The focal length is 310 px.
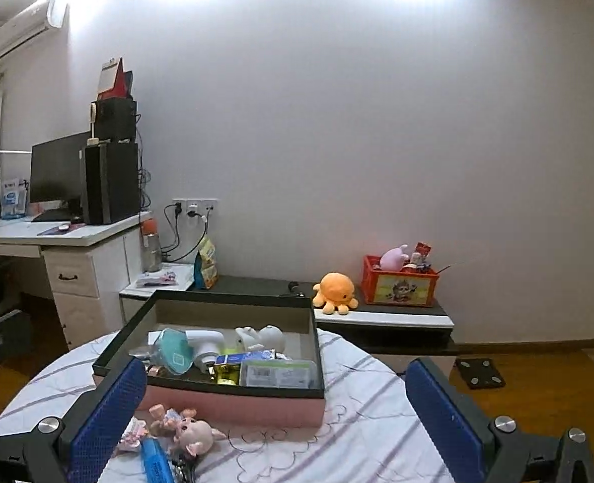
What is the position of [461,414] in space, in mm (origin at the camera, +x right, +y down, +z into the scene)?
(47, 46, 68)

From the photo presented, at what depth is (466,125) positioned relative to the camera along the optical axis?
1326 mm

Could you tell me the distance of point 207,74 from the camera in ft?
4.355

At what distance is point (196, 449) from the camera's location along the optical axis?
0.786ft

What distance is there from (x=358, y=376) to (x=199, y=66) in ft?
4.967

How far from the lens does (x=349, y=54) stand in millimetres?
1279

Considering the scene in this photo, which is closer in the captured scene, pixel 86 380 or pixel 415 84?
pixel 86 380

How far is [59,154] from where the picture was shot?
128.4 centimetres

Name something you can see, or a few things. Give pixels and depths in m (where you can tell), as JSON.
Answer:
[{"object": "low cabinet", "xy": [381, 319], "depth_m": 1.202}, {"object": "pink-white toy", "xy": [132, 432]}, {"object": "blue marker", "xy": [162, 480], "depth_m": 0.203}, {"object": "red crate", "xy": [401, 284], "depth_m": 1.308}, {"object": "small pink doll", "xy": [187, 430], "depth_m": 0.254}, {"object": "round striped table", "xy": [330, 480], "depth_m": 0.235}]

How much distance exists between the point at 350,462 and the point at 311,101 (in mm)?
1398

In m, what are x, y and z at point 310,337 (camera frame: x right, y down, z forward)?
(0.023, 0.150, 0.474)

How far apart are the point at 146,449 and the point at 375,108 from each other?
148.4 cm

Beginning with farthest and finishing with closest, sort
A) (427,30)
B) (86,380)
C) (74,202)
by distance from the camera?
(74,202)
(427,30)
(86,380)

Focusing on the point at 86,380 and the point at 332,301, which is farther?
the point at 332,301

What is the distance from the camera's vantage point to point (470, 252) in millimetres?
1474

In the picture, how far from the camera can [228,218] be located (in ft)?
4.912

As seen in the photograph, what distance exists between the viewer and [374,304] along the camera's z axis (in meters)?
1.324

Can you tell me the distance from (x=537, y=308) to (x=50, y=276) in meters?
2.691
